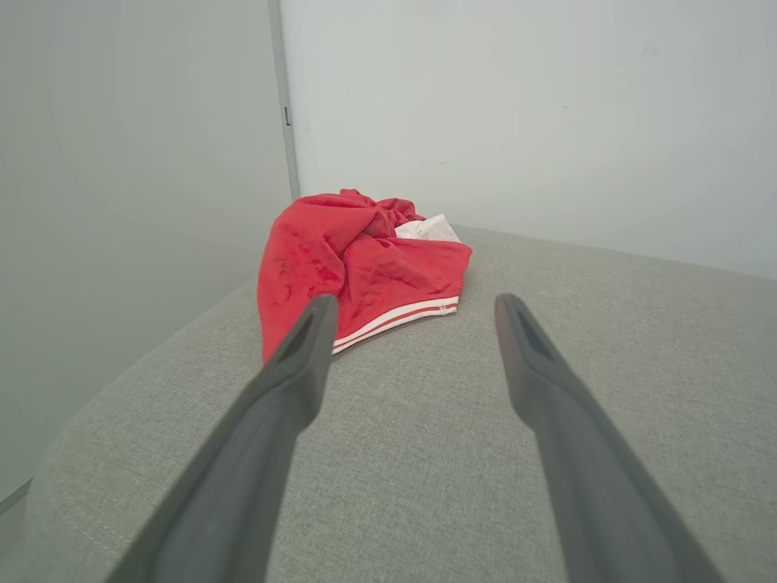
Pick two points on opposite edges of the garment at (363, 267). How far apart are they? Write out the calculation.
True size ≈ 19.4 cm
Opposite edges: (258, 281), (469, 254)
Size in the image = √((469 - 258)² + (281 - 254)²) = 213 px
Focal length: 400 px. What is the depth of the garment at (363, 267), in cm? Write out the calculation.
Distance from the camera = focal length × true size / size in the image = 400 × 19.4 / 213 = 36.4 cm
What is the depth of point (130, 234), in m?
0.575
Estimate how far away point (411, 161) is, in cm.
78.6
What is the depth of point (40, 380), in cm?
49.9
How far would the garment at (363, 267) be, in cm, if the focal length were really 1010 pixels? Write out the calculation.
Distance from the camera = focal length × true size / size in the image = 1010 × 19.4 / 213 = 92.0 cm
